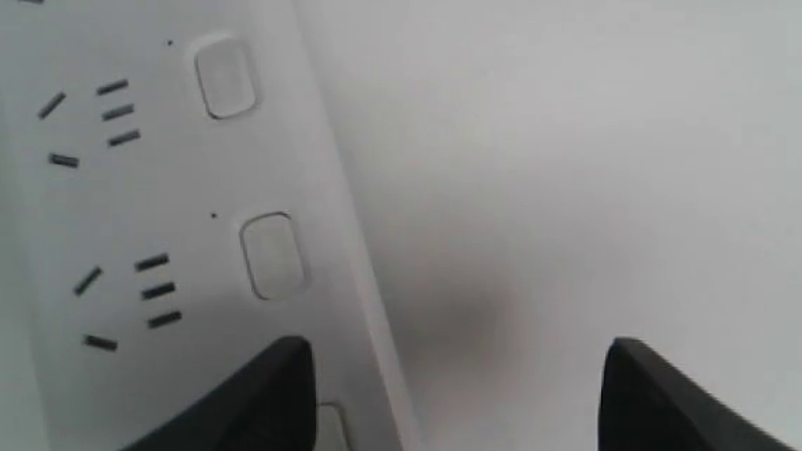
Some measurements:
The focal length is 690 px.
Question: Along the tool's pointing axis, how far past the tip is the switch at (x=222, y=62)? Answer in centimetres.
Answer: 6.1 centimetres.

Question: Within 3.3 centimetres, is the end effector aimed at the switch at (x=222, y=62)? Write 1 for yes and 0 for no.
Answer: 0

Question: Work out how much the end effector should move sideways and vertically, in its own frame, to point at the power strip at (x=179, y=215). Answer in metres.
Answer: 0.060 metres left / 0.024 metres up.

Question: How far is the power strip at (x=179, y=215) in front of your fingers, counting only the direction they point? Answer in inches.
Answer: 1.7 inches.

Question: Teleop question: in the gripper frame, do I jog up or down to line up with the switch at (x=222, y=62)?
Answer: Up.

